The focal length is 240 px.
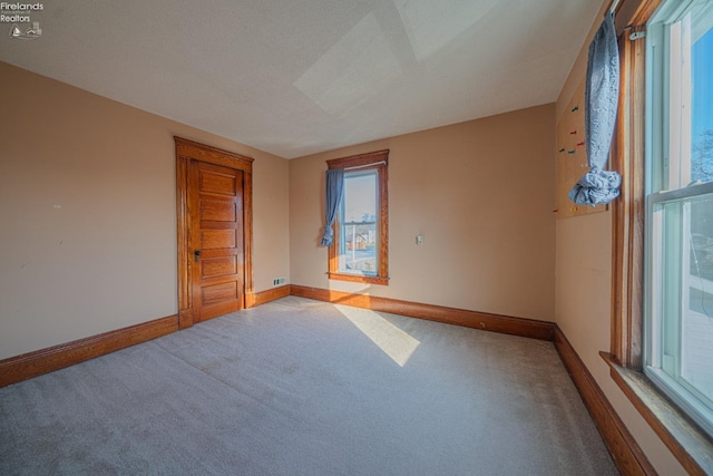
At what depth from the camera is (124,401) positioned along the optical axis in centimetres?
180

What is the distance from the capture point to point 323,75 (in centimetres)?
218

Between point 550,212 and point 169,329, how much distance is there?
473 centimetres

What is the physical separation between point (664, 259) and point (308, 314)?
3493mm

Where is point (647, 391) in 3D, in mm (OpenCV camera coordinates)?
(1364, 720, 1132)

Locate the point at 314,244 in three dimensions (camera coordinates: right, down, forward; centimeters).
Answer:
(-78, 12, 449)

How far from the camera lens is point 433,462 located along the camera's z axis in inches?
51.6

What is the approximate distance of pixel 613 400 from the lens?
1.38 m

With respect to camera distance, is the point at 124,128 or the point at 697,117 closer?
the point at 697,117

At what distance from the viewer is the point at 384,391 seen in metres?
1.89

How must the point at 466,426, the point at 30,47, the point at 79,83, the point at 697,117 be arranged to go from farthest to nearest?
the point at 79,83 → the point at 30,47 → the point at 466,426 → the point at 697,117

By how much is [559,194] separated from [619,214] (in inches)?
55.2

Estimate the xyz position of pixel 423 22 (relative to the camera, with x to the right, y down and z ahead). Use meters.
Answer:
(0.45, -1.45, 1.63)

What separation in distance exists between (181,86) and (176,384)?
2.72m

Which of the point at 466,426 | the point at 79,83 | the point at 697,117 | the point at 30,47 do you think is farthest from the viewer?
the point at 79,83

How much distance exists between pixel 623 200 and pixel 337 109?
2581 millimetres

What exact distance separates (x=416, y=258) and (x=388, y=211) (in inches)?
32.2

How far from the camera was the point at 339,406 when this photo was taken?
1.74 metres

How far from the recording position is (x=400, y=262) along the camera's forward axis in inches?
143

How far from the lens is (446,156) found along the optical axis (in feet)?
10.7

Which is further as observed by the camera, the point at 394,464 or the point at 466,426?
the point at 466,426

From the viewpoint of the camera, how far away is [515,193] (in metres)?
2.88

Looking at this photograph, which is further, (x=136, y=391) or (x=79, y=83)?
(x=79, y=83)
